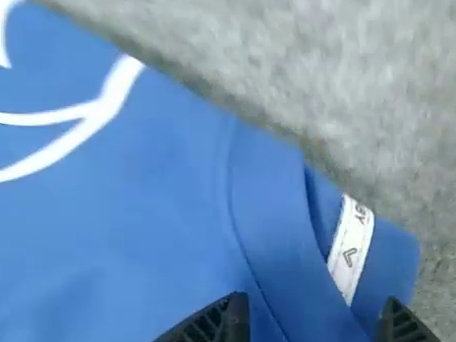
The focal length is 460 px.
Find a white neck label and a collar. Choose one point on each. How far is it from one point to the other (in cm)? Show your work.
White neck label: pixel (350, 246), depth ≈ 13.6 cm
Collar: pixel (271, 223), depth ≈ 13.4 cm
Difference in the image plane ≈ 2.5 cm
Depth difference = 13.6 - 13.4 = 0.2 cm
Distance = √(difference in the image plane² + depth difference²) = √(2.5² + 0.2²) = 2.5 cm
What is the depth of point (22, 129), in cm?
13.0
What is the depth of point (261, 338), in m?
0.137
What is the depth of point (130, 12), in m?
0.144
